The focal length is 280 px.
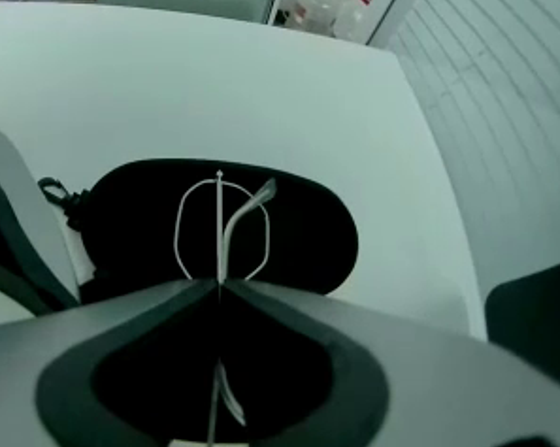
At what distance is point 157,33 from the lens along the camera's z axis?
0.22m

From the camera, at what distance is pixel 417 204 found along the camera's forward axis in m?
0.24

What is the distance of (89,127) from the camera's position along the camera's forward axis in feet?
0.58

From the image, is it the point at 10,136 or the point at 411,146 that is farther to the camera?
the point at 411,146

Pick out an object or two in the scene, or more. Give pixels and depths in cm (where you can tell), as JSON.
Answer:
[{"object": "case", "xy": [317, 231], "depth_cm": 18.3}, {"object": "glasses", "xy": [225, 219]}]

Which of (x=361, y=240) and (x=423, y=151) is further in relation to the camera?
(x=423, y=151)

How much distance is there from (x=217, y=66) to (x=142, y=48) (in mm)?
79

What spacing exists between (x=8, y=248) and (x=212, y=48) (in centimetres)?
25.2

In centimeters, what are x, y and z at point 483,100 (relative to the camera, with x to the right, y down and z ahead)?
(18.8, -9.6, 22.1)

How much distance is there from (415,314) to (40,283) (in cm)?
22.4

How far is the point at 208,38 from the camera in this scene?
23.9cm

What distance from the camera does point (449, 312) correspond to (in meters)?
0.22

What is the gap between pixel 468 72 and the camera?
229 mm

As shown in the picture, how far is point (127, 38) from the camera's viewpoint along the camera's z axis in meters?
0.21

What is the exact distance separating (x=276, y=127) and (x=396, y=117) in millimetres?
136

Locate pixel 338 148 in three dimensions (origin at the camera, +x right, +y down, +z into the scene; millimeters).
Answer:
(51, -62, 239)

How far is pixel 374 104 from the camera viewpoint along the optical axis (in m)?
0.27

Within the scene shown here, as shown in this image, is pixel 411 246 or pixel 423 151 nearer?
pixel 411 246
